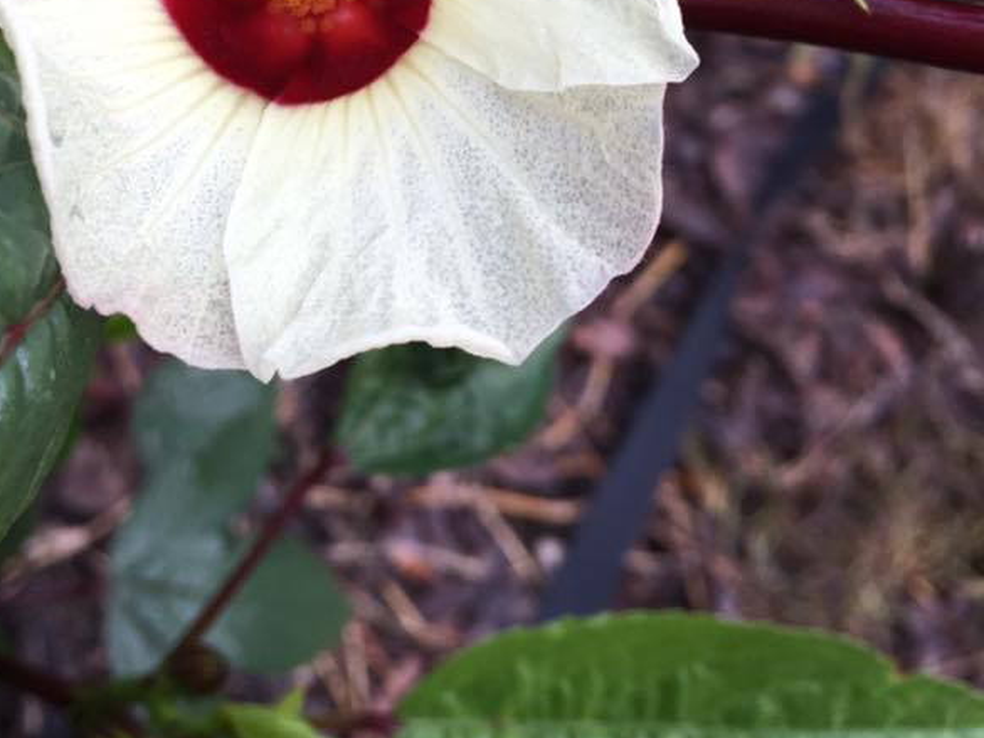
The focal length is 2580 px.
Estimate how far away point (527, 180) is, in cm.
23.3
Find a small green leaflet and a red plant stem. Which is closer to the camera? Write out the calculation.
Small green leaflet: at (197, 535), depth ≈ 40.1 cm
Red plant stem: at (258, 547), depth ≈ 34.9 cm
Comparison: 34.9 < 40.1
Closer to the camera: red plant stem
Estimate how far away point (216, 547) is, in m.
0.403
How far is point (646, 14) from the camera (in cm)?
22.2
